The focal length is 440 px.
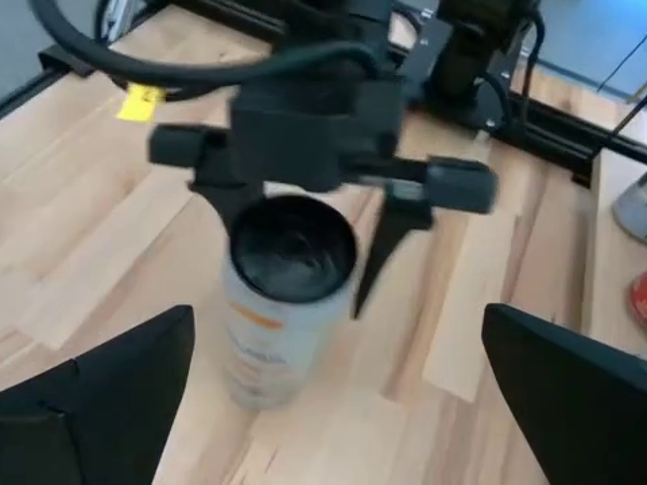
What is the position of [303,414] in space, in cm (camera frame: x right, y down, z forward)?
(-1.4, 11.6, 29.3)

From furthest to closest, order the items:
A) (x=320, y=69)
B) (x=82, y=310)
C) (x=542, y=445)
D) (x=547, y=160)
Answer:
(x=547, y=160), (x=82, y=310), (x=320, y=69), (x=542, y=445)

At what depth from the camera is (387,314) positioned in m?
0.348

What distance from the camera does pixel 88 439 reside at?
6.2cm

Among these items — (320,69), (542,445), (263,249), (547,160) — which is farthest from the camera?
(547,160)

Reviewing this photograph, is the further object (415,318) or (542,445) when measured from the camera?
(415,318)

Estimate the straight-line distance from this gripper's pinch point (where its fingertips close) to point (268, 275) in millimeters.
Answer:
108

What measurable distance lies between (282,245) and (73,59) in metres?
0.373

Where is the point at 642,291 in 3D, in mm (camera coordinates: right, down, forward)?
(233, 36, 329)

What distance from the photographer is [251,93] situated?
0.165 m

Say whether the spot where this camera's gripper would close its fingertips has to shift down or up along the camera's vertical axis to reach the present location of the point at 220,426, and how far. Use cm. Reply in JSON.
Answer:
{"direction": "down", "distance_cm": 10.0}

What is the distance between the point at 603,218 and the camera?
39.3 centimetres

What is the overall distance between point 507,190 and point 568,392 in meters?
0.413

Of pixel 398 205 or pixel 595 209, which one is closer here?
pixel 398 205

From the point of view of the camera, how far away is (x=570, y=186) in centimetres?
48.0

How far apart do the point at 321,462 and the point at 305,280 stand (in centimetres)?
13.9

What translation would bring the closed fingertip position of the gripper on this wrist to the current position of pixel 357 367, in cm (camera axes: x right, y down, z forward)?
(1.9, 7.2, 20.9)

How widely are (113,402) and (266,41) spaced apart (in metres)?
0.534

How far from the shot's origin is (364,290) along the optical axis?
246 mm

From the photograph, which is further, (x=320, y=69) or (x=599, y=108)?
(x=599, y=108)

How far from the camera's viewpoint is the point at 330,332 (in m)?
0.330

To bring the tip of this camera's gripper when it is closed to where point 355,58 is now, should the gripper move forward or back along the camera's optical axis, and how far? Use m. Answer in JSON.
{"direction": "forward", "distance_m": 0.072}

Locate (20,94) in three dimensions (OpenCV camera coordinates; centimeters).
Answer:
(-29.3, -14.3, 40.5)

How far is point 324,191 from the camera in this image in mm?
170

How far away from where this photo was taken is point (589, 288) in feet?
1.146

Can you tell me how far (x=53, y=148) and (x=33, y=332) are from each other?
0.176 meters
